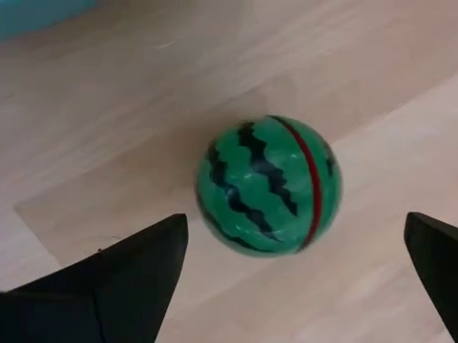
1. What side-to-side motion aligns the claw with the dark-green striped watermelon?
left: 0.9 cm
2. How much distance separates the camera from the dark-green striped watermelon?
about 10.7 cm
